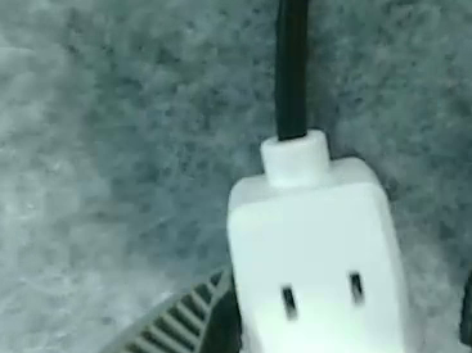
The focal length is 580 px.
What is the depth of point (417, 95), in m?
0.109
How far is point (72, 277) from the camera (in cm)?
11.7
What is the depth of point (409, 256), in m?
0.123
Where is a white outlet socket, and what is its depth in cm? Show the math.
Location: (322, 308)
Opposite edges: (237, 300), (401, 267)
Size in the image = √((401 − 237)² + (300 − 267)²) = 167 px
Real size ≈ 2.9 cm
Distance from the camera = focal length × real size ÷ size in the image = 580 × 2.9 ÷ 167 = 10.1 cm
